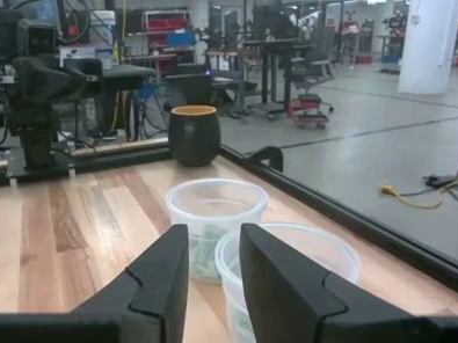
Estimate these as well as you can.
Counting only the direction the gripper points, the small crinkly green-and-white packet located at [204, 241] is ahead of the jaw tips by 237 mm.
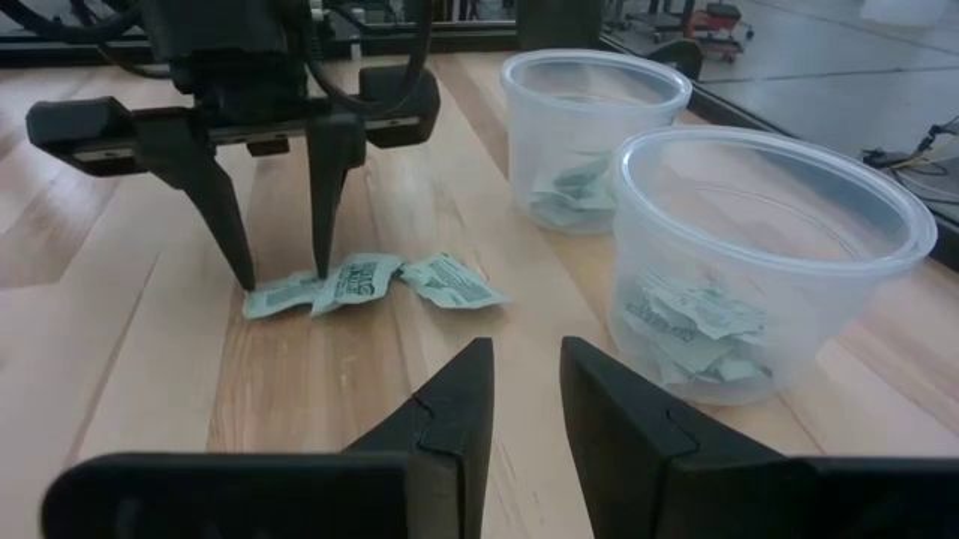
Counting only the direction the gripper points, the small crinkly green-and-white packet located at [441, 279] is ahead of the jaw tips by 152 mm.
